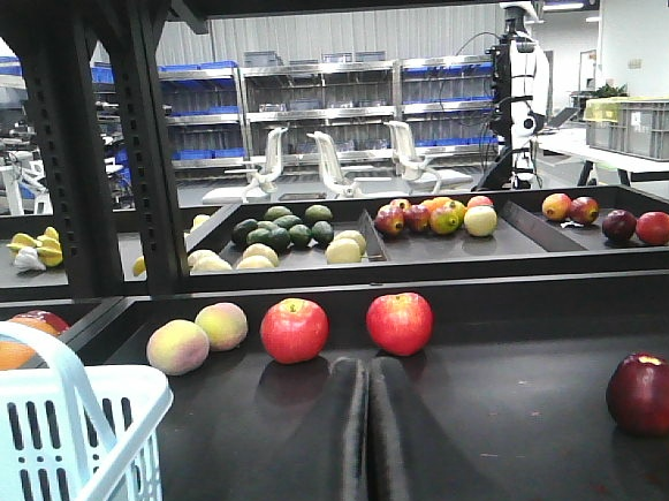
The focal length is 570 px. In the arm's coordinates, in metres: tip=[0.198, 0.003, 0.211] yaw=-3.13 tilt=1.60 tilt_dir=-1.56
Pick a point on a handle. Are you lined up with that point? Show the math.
Handle: pixel (52, 350)
Where the gripper would land if lowered straight down: below the image
Gap right in the image ≈ -0.181 m
Gap up in the image ≈ 0.195 m
Image right, in the arm's axes = (cos(yaw), sin(yaw)) = (cos(-3.13), sin(-3.13)) = (-1.000, -0.012)
Image up, in the arm's axes = (-sin(yaw), cos(yaw)) = (0.012, -1.000)
Move = gap right × image right + gap up × image up = -0.181 × (-1.000, -0.012) + 0.195 × (0.012, -1.000) = (0.183, -0.193) m
Goal = tip + move = (0.198, 0.003) + (0.183, -0.193) = (0.381, -0.190) m
Length of the move = √(0.183² + (-0.193)²) = 0.266 m
Lined up (within 0.02 m)? 0.266 ≥ 0.02, so no
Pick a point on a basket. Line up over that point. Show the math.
Basket: pixel (67, 411)
Where the gripper would land if lowered straight down: below the image
Gap right in the image ≈ -0.168 m
Gap up in the image ≈ 0.175 m
Image right, in the arm's axes = (cos(yaw), sin(yaw)) = (cos(-3.13), sin(-3.13)) = (-1.000, -0.012)
Image up, in the arm's axes = (-sin(yaw), cos(yaw)) = (0.012, -1.000)
Move = gap right × image right + gap up × image up = -0.168 × (-1.000, -0.012) + 0.175 × (0.012, -1.000) = (0.170, -0.173) m
Goal = tip + move = (0.198, 0.003) + (0.170, -0.173) = (0.368, -0.170) m
Length of the move = √(0.170² + (-0.173)²) = 0.243 m
Lined up before moving (within 0.02 m)? 0.243 ≥ 0.02, so no
